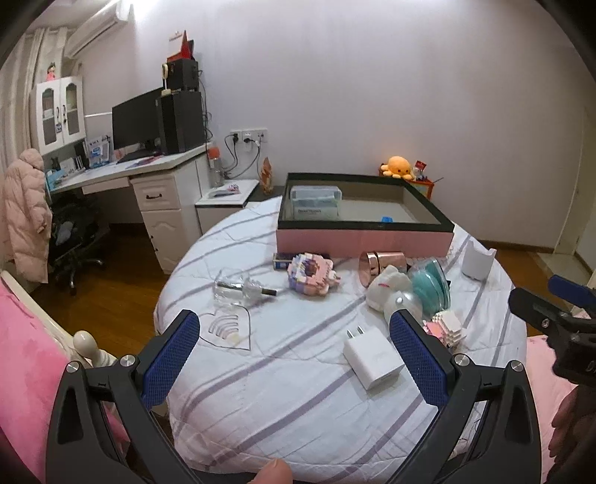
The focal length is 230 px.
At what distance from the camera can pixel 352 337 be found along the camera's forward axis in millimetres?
213

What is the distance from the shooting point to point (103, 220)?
69.94 inches

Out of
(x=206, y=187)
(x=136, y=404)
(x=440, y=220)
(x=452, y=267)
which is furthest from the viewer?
(x=206, y=187)

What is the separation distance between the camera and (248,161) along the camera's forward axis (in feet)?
4.71

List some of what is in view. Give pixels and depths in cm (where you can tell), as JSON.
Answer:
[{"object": "rose-gold cylinder", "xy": [381, 260], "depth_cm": 26.5}, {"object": "pink box", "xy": [363, 240], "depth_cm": 31.5}, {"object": "glass bottle", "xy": [238, 290]}, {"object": "clear plastic case", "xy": [316, 201]}, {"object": "pink coat", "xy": [26, 216]}, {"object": "clear heart-shaped plate", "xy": [227, 328]}]

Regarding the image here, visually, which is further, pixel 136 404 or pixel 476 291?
pixel 476 291

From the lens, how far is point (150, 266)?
143.0 centimetres

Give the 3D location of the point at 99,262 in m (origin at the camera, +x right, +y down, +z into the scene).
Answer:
(-1.528, 0.133, 1.334)

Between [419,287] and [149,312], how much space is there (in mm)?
1330

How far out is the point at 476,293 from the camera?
0.809ft

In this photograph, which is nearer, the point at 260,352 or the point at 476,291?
the point at 260,352

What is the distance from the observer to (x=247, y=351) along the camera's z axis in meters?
0.20

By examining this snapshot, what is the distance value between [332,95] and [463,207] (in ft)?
4.25

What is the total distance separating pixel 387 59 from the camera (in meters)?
0.98

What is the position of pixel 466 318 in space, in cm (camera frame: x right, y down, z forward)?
(21.7, 9.0, 21.6)

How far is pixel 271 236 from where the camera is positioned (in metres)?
0.38

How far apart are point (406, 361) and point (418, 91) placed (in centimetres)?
161.1

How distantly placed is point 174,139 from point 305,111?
2.597 feet
